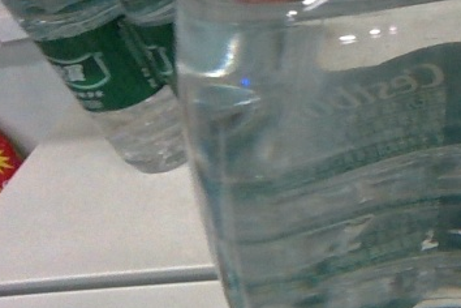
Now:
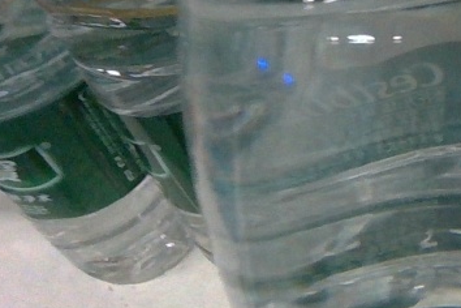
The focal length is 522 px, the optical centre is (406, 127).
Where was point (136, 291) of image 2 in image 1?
[162, 179]
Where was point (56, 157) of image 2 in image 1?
[106, 63]
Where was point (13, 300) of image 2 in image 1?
[82, 187]
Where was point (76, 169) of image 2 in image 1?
[118, 73]
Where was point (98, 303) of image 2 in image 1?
[136, 186]
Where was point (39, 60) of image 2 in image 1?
out of view
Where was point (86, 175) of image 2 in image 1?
[125, 79]
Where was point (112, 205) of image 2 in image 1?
[142, 105]
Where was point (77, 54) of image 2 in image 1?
out of view
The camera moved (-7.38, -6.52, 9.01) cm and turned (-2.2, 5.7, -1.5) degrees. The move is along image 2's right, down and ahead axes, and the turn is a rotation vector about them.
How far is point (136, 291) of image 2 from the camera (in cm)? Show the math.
In image 1: (162, 179)
Lens distortion: small
Corrected for the turn = (162, 179) rotated by (2.2, -5.7, 1.5) degrees = (95, 154)
Parallax in y = 154 - 291 = -137 px
Pixels from centre = 154 - 127 = 27 px
Depth = (focal length · move down - pixels from centre · move ahead) / parallax = (522 · (-6.52) - 27 · 9.01) / (-137) = (-3403.44 - 243.27) / (-137) = -3646.71 / (-137) = 26.6 cm
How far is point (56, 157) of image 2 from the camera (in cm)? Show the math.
In image 1: (106, 63)
Lens distortion: small
Corrected for the turn = (106, 63) rotated by (2.2, -5.7, 1.5) degrees = (33, 28)
Parallax in y = 28 - 157 = -129 px
Pixels from centre = 28 - 127 = -99 px
Depth = (focal length · move down - pixels from centre · move ahead) / parallax = (522 · (-6.52) - (-99) · 9.01) / (-129) = (-3403.44 - (-891.99)) / (-129) = -2511.45 / (-129) = 19.5 cm
